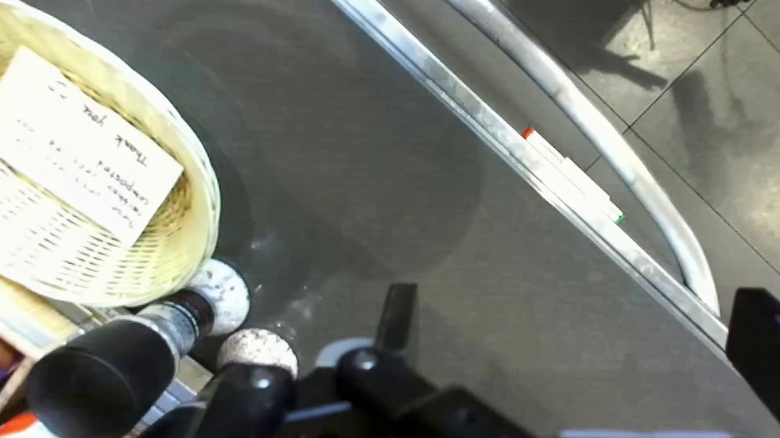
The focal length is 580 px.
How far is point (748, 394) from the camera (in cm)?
45.3
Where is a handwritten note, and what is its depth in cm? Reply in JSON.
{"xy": [64, 138], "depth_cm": 39.5}
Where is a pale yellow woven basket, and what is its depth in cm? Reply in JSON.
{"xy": [35, 240], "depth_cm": 38.2}
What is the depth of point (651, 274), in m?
0.439
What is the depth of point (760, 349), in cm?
14.6
